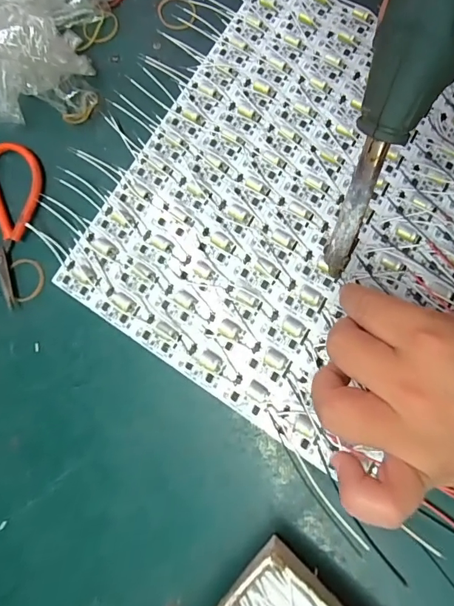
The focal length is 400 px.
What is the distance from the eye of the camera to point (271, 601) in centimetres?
27.4

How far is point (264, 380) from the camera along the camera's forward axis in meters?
0.279

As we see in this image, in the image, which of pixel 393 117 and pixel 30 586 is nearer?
pixel 393 117

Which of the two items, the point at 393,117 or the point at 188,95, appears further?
the point at 188,95

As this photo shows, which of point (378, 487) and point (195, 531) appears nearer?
point (378, 487)

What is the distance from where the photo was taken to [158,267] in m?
0.289

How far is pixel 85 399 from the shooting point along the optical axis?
30.4 centimetres

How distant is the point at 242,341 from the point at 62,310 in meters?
0.126

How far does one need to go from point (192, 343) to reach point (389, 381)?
0.440 feet

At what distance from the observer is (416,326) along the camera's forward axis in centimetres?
18.7

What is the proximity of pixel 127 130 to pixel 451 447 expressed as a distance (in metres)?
0.274

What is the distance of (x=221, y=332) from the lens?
10.98 inches

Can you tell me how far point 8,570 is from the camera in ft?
1.036

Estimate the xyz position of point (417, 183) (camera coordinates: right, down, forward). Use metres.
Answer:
(0.132, -0.083, 0.249)

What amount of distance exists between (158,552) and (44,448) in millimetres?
93

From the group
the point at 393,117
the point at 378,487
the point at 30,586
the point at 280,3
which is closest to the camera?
the point at 393,117

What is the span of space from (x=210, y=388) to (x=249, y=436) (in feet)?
0.120

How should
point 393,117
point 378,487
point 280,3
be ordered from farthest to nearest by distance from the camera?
point 280,3, point 378,487, point 393,117

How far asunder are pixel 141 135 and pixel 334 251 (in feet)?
0.556

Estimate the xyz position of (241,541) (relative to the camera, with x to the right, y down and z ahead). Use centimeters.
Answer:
(1.4, 12.7, 28.9)

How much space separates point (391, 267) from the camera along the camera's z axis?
0.253m

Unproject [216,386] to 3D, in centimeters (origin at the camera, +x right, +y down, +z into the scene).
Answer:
(-0.3, 4.4, 28.5)

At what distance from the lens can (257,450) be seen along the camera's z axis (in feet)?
0.926
